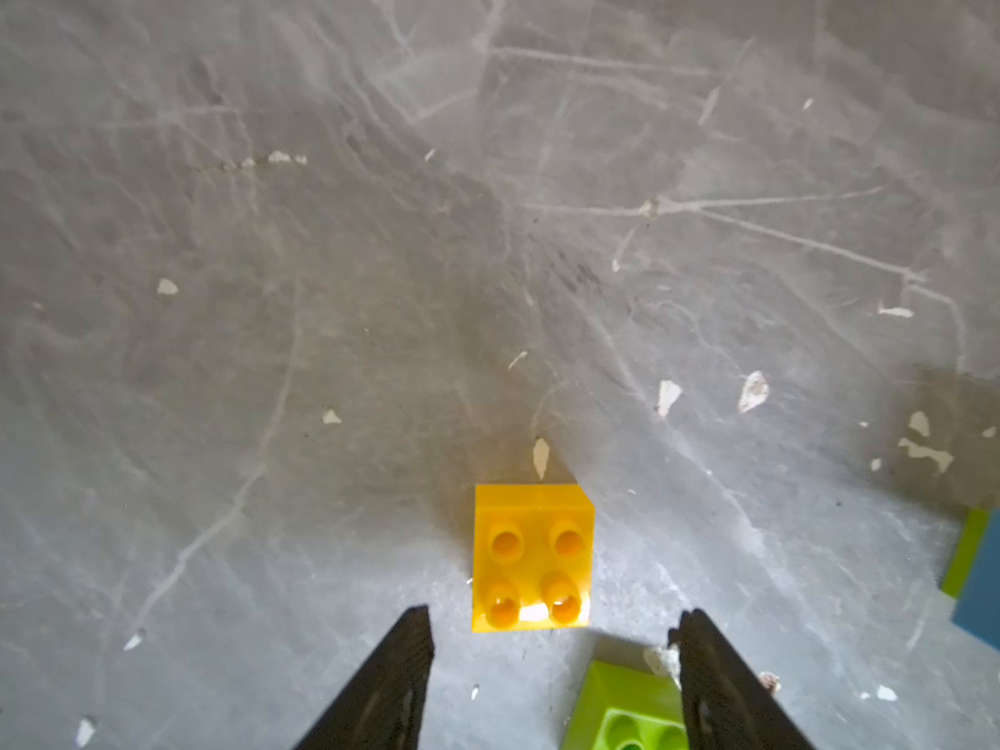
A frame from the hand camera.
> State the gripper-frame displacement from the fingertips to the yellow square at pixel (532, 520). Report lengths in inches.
0.2 to the left, then 0.3 up, then 1.0 forward
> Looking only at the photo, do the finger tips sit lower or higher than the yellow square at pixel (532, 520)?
lower
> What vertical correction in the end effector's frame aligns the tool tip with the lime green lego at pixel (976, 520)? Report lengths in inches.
1.0 down
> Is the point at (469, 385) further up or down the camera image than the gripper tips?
up
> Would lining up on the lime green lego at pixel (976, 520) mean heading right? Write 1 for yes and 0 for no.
1
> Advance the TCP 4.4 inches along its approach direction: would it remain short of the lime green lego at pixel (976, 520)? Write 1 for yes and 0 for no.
0
